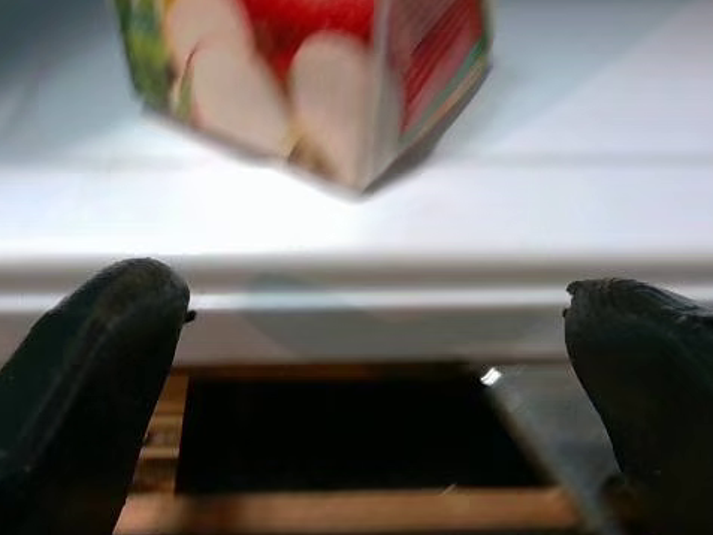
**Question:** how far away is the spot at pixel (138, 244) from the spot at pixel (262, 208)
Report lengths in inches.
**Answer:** 1.0 in.

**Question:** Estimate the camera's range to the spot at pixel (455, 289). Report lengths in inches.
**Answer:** 4.8 in.

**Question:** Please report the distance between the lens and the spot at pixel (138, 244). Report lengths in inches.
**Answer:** 4.5 in.

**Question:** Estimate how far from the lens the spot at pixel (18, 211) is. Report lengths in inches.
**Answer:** 4.7 in.

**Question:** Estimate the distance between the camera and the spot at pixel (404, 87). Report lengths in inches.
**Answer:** 4.8 in.

